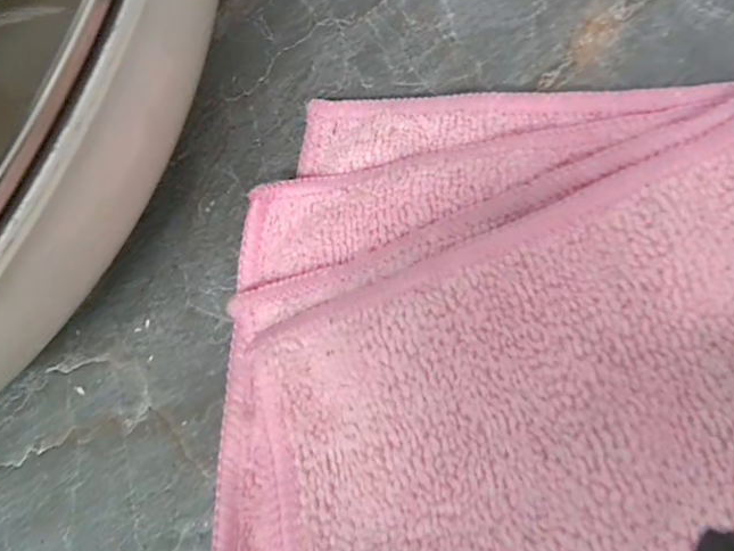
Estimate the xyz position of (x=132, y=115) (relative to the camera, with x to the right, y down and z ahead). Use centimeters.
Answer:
(-5.1, -3.2, 15.9)

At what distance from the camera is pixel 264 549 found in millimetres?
191

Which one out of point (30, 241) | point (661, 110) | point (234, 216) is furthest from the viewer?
point (234, 216)

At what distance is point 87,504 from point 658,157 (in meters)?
0.175

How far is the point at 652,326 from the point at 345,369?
6.9cm

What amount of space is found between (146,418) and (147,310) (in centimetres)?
2.9

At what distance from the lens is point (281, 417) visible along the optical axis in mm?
190

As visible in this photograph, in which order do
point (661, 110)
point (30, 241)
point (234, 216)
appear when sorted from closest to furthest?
1. point (30, 241)
2. point (661, 110)
3. point (234, 216)

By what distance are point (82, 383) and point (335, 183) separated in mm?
98

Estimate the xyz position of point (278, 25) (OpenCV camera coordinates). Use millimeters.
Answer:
(-29, -76, 236)

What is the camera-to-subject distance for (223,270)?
0.735ft

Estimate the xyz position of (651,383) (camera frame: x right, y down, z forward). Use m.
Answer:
(0.057, 0.019, 0.163)

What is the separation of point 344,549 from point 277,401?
0.034 metres

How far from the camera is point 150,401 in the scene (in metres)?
0.224

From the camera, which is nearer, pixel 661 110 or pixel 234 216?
pixel 661 110

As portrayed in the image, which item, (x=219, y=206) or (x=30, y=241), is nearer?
(x=30, y=241)

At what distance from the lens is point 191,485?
0.213 meters

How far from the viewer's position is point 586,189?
0.174m

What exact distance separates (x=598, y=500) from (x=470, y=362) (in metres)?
0.036

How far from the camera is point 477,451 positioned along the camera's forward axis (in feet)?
0.571

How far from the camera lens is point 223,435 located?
0.666ft

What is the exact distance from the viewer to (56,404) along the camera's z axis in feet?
0.779
